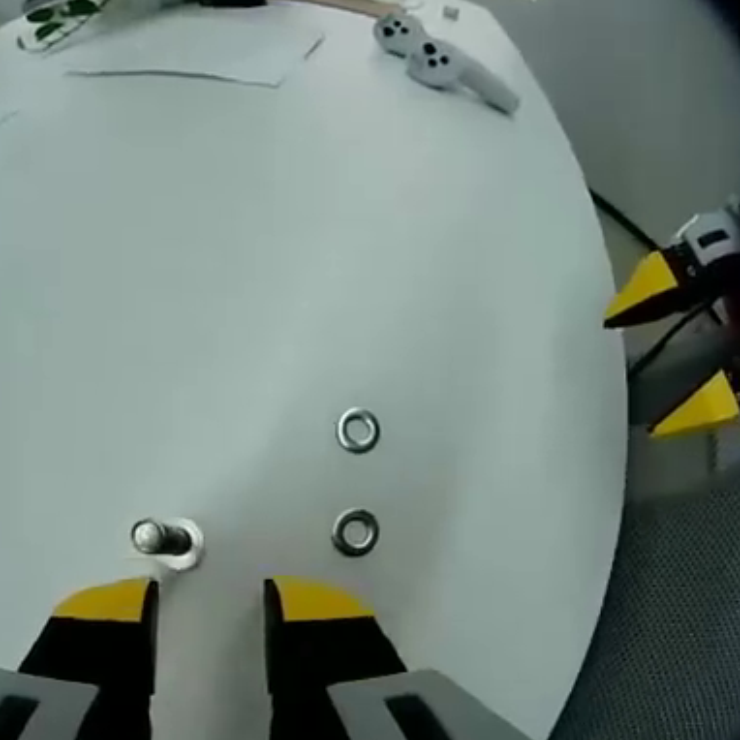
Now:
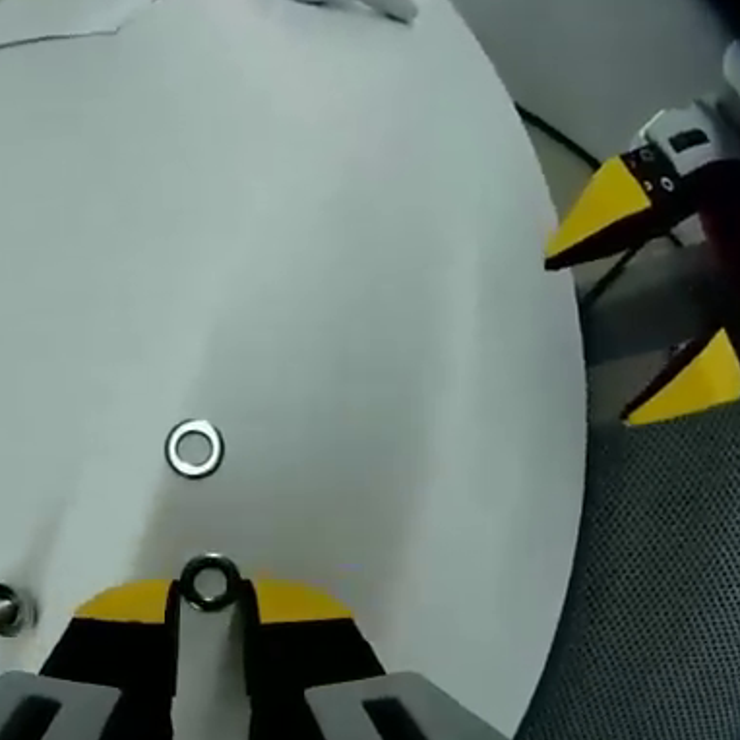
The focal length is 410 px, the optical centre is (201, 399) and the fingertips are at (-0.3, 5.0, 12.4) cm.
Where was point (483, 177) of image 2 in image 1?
[558, 254]
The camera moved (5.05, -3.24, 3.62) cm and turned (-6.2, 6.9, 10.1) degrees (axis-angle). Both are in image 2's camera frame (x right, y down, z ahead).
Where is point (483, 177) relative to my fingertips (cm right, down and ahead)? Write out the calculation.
Match in image 1: (558, 254)
Lens distortion: too large to triangulate
Depth by eye ≈ 16.7 cm
Right of the camera ≈ 16.1 cm
Down from the camera ≈ -12.7 cm
From the fingertips = (right, down, depth) − fingertips = (16.1, -12.7, 16.7) − (-0.3, 5.0, 12.4) = (16.4, -17.7, 4.3) cm
Between the fingers? no
